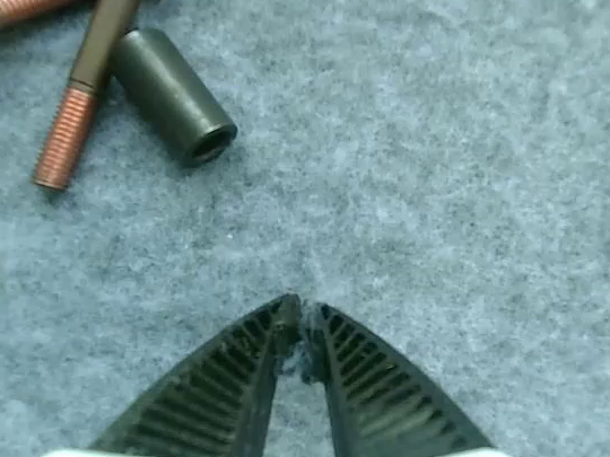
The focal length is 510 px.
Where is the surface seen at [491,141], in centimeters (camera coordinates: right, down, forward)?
(5.3, -2.5, 14.0)

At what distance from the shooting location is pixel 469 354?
13.5 centimetres

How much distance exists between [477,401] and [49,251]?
4.77 inches

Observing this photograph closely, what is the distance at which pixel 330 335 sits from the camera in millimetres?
113

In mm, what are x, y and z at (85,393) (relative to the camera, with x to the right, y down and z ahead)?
(-57, 43, 138)

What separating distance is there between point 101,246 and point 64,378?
35 millimetres

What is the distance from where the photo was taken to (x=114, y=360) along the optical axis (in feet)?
0.454

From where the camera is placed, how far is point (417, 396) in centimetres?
9.1

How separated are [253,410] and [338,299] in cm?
5.0

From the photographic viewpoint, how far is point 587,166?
139 millimetres

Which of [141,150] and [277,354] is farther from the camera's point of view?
[141,150]

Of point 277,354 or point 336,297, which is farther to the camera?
point 336,297

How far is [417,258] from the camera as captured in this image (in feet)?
0.453

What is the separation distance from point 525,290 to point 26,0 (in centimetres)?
15.7

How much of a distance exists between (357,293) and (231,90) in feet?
0.221

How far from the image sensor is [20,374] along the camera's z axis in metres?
0.139

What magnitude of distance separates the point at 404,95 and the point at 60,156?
0.095 metres

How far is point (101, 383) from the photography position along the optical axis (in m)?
0.138

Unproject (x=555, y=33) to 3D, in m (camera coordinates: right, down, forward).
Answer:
(0.073, -0.057, 0.143)

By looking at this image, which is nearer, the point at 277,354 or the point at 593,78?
the point at 277,354

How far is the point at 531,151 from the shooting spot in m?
0.140
